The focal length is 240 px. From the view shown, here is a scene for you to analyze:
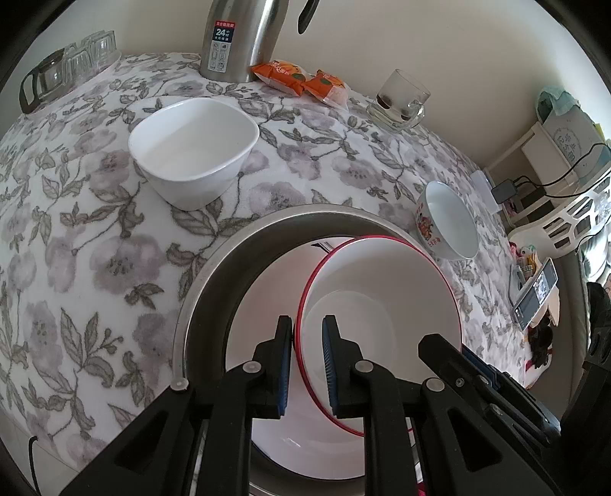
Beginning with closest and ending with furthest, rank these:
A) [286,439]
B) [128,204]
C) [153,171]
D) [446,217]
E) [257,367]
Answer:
1. [257,367]
2. [286,439]
3. [153,171]
4. [128,204]
5. [446,217]

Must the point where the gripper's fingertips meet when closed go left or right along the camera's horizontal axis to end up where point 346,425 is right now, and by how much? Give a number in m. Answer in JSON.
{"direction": "right", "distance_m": 0.019}

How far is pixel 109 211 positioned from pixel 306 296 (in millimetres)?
215

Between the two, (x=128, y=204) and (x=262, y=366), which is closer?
(x=262, y=366)

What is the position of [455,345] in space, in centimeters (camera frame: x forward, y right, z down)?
(12.8, 10.3, 5.6)

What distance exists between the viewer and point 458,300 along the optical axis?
27.8 cm

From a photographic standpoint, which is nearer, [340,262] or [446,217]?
[340,262]

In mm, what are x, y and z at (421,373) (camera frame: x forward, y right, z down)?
(139, 84, 79)

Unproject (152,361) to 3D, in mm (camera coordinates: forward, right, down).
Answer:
(146, -121, 79)

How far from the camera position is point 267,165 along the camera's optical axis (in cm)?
25.0

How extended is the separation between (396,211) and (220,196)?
0.222 metres

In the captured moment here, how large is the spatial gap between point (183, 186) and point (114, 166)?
140 millimetres

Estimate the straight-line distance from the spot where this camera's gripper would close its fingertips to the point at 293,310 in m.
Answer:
0.016

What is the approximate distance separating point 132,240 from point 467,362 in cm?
26.9

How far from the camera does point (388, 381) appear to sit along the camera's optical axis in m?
0.068

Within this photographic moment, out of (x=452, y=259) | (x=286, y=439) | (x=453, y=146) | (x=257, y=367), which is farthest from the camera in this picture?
(x=453, y=146)

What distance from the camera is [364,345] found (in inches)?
6.41

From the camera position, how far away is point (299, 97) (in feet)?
1.064

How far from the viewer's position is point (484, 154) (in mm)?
518

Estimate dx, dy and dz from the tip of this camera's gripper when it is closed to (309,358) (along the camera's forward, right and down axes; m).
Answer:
(0.019, 0.004, 0.030)

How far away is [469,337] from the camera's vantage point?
0.873ft

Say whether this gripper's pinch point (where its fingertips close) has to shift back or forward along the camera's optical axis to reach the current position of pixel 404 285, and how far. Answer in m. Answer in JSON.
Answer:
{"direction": "forward", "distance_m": 0.026}

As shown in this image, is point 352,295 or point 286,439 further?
point 352,295

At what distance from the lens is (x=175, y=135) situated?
19.5 cm

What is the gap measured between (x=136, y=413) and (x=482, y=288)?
481mm

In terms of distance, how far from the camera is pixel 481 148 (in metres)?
0.502

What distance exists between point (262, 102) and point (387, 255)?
27.9 centimetres
